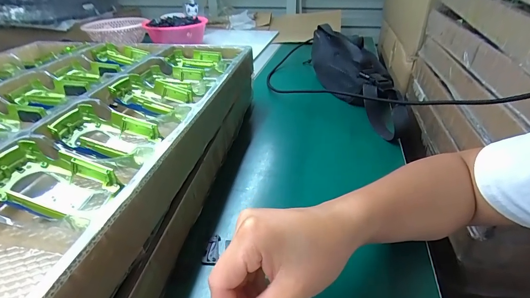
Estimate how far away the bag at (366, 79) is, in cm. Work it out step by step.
Opposite edges: (313, 35), (408, 118)
Actual size ≈ 25.2 cm
Apparent size = √((408 − 313)² + (118 − 35)²) = 126 px
Focal length ≈ 290 px
Distance from the camera = focal length × actual size ÷ apparent size = 290 × 25.2 ÷ 126 = 58.0 cm
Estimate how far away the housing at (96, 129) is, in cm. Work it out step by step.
Opposite edges: (57, 118), (154, 143)
Actual size ≈ 10.5 cm
Apparent size = √((154 − 57)² + (143 − 118)²) = 100 px
Distance from the camera = focal length × actual size ÷ apparent size = 290 × 10.5 ÷ 100 = 30.4 cm
